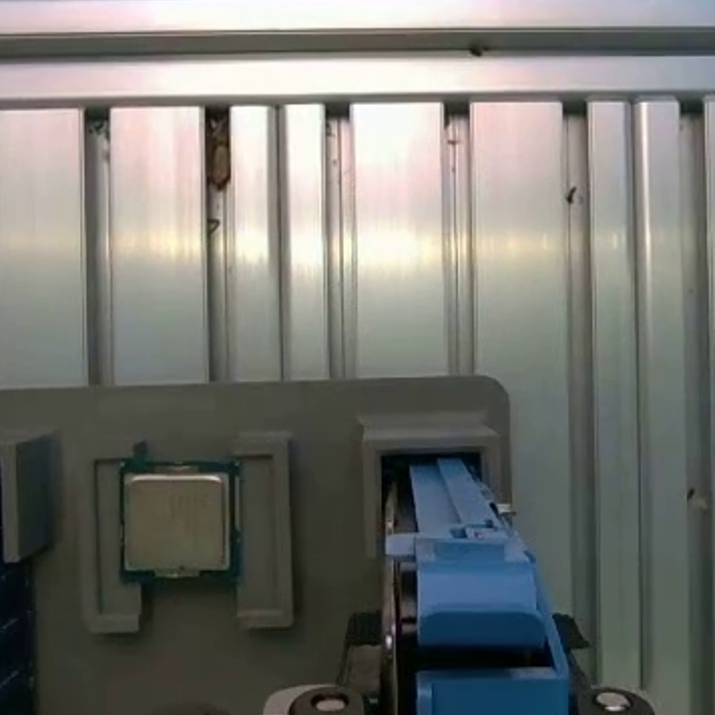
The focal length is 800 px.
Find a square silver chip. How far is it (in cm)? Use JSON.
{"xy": [177, 509], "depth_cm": 24.3}
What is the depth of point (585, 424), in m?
0.269
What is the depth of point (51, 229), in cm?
26.3
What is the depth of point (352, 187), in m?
0.268
